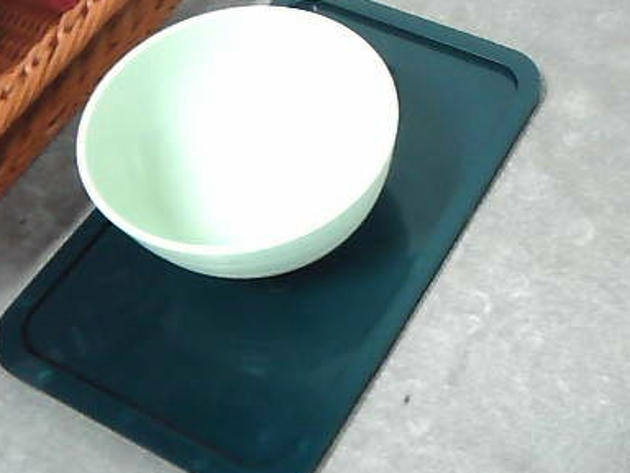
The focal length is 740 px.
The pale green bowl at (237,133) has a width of 12.9 centimetres.
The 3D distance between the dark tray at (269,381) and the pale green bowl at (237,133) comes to 12.4 centimetres.
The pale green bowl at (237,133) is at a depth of 35.7 centimetres.
